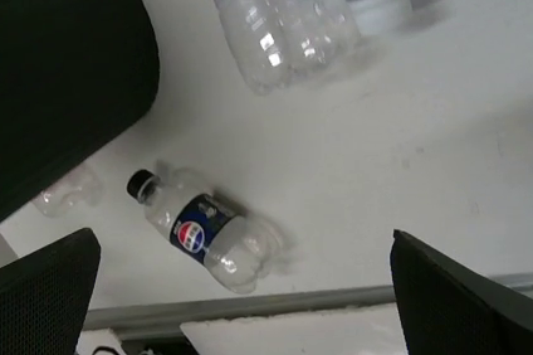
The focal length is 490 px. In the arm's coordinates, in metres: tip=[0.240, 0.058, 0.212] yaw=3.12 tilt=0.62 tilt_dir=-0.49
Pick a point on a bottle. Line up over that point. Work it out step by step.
Bottle: pixel (234, 246)
Spot straight below the gripper: (441, 42)
Error right in the image: about -0.126 m
Error up in the image: about -0.192 m
Image right, in the arm's axes = (cos(yaw), sin(yaw)) = (cos(3.12), sin(3.12)) = (-1.000, 0.022)
Image up, in the arm's axes = (-sin(yaw), cos(yaw)) = (-0.022, -1.000)
Move = error right * image right + error up * image up = -0.126 * (-1.000, 0.022) + (-0.192) * (-0.022, -1.000) = (0.130, 0.189) m
Target = tip + move = (0.240, 0.058) + (0.130, 0.189) = (0.370, 0.247) m
Length of the move = sqrt(0.130^2 + 0.189^2) = 0.229 m
Lined up before the move (within 0.02 m)? 0.229 >= 0.02, so no
